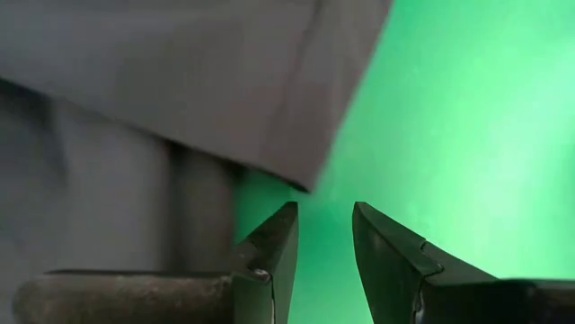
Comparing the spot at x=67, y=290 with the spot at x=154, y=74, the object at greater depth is the spot at x=154, y=74.
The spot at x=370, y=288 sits 8 cm from the camera.
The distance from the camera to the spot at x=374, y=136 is 13 cm.
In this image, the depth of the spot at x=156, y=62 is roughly 12 cm.
